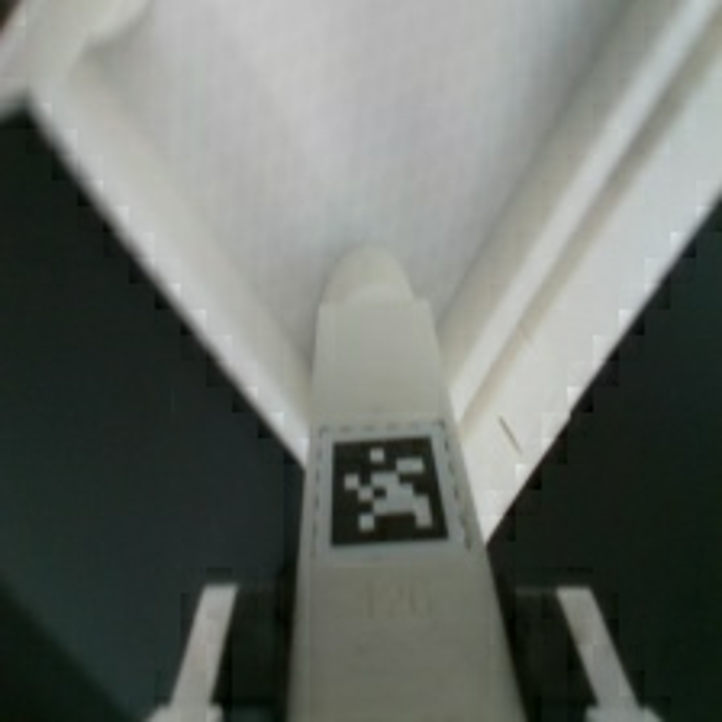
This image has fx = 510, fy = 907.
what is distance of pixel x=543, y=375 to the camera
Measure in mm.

152 millimeters

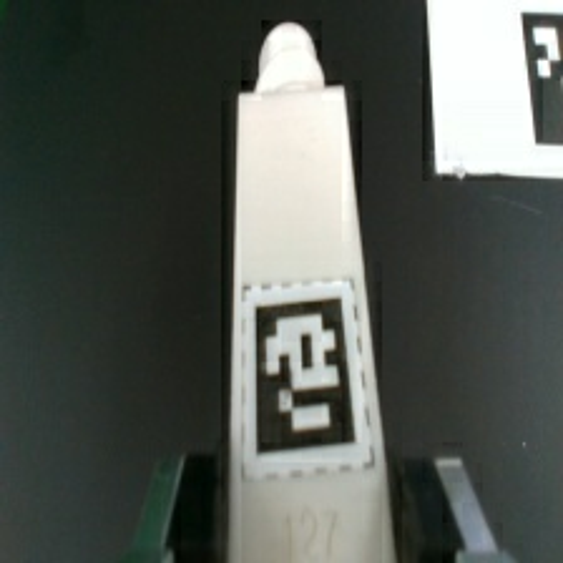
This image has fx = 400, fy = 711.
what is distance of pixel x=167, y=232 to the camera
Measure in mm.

207 millimeters

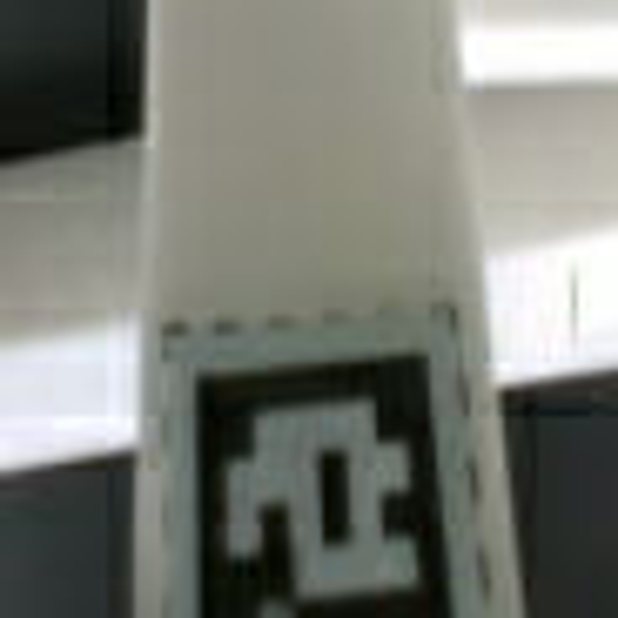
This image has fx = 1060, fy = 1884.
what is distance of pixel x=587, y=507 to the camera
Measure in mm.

265 millimeters

